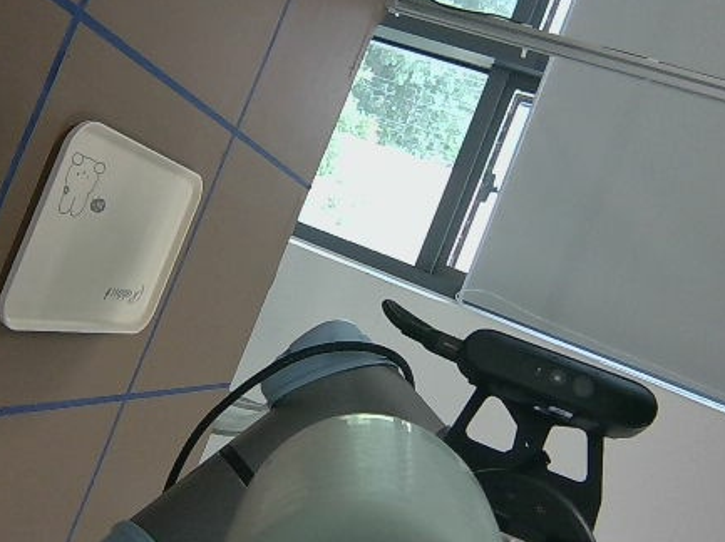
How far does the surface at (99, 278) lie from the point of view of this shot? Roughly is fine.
Its depth is about 0.88 metres.
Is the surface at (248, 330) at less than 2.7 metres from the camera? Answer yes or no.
yes
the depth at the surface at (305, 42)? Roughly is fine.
That's 1.17 metres.
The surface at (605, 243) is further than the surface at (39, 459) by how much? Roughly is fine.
Depth difference is 1.57 metres.
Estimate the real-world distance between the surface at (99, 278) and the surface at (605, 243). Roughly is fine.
Just about 1.92 metres.
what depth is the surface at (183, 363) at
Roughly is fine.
Its depth is about 1.20 metres.
